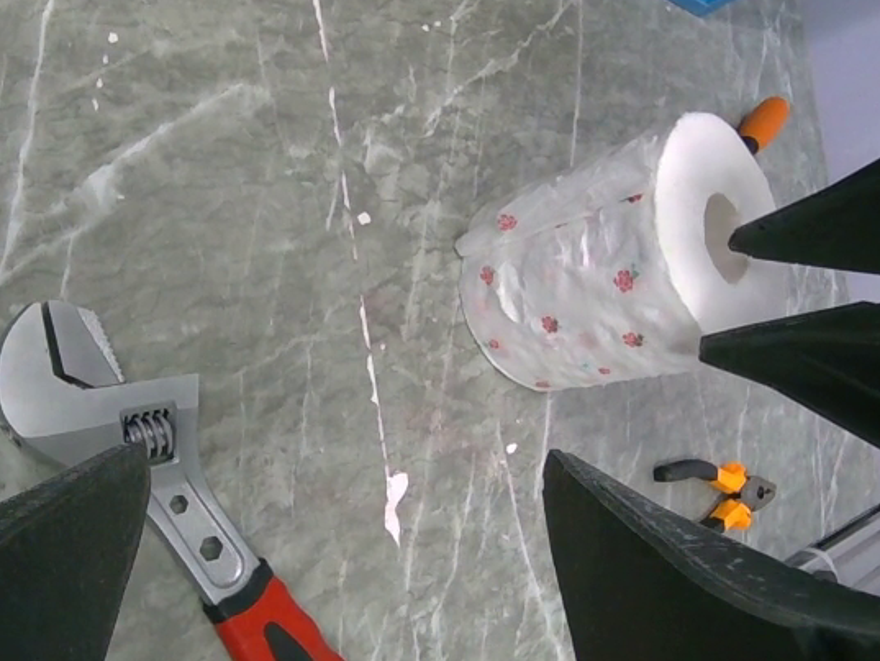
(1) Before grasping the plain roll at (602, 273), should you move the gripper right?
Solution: Yes
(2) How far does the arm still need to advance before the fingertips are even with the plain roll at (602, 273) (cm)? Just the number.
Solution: 14.2
